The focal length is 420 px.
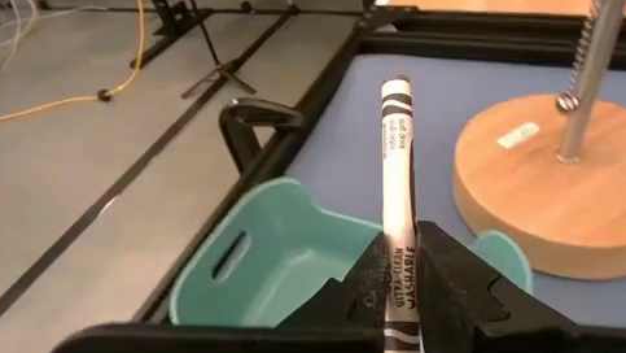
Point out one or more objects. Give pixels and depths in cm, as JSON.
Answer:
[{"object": "white crayon", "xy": [397, 157], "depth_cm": 10.7}, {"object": "tray", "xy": [252, 258], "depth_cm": 25.0}]

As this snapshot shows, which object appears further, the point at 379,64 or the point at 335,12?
the point at 335,12

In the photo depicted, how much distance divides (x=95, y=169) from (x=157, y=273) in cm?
71.4

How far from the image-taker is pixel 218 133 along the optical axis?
184.5 cm

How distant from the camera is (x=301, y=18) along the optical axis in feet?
8.379

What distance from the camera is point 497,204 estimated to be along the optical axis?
23.8 centimetres

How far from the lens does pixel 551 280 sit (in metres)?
0.230

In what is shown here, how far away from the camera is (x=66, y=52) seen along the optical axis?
2816 millimetres

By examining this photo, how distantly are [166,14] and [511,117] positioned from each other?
2.711 meters

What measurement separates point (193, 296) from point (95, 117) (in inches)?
86.92

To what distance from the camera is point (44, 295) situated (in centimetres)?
138.7

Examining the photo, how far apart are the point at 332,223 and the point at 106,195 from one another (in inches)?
65.00

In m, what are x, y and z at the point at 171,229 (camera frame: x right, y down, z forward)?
(-0.482, 0.180, 1.485)

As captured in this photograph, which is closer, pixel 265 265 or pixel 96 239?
pixel 265 265

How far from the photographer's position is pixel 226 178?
162.4cm

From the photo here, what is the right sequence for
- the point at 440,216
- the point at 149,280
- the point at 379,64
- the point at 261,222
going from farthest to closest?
the point at 149,280
the point at 379,64
the point at 440,216
the point at 261,222

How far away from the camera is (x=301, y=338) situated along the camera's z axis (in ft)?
0.115

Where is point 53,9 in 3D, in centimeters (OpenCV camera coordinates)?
(-205.8, -133.0, 347.7)
